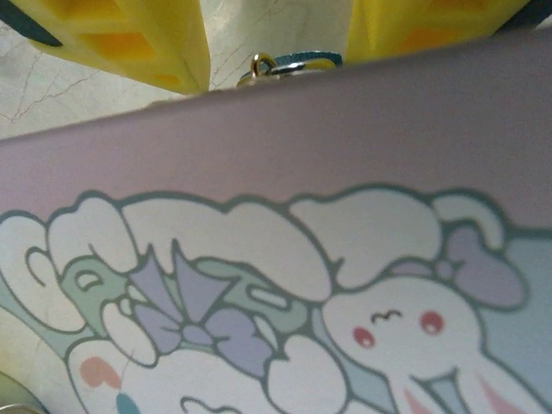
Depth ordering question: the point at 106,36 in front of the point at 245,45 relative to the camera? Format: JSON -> {"answer": true}
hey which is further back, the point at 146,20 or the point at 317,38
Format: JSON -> {"answer": "point at 317,38"}
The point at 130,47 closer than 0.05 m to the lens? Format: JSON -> {"answer": false}
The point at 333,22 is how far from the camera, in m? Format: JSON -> {"answer_m": 0.094}
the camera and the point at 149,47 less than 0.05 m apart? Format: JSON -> {"answer": false}
